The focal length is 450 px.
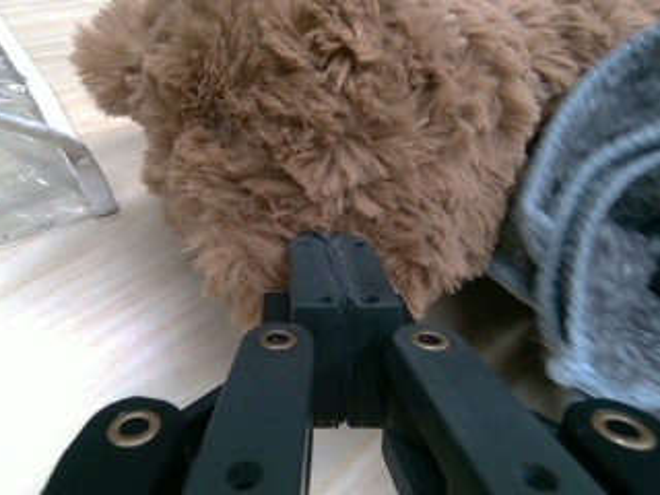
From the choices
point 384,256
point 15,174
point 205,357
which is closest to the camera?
point 384,256

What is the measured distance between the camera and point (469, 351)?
2.90 inches

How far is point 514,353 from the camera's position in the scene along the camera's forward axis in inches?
7.75

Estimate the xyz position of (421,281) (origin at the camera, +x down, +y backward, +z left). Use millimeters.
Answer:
(10, -140, -28)

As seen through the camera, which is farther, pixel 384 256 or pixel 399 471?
pixel 384 256

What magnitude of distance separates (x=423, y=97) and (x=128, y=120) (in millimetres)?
164

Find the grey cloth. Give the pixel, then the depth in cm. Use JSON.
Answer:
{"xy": [617, 248], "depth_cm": 16.2}

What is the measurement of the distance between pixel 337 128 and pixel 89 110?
175 mm

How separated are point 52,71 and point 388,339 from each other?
256mm

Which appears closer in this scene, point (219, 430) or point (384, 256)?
point (219, 430)

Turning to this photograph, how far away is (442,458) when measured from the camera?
5.9 centimetres

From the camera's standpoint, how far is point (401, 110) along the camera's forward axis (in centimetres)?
13.4

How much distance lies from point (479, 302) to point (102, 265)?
16.4 centimetres

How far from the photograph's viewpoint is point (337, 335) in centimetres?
8.3

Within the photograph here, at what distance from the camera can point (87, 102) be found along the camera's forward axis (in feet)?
0.752

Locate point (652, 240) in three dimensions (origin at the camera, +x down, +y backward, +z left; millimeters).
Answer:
(-3, -169, -114)

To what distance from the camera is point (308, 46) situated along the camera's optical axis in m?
0.108

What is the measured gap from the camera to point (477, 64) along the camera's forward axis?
4.89 inches
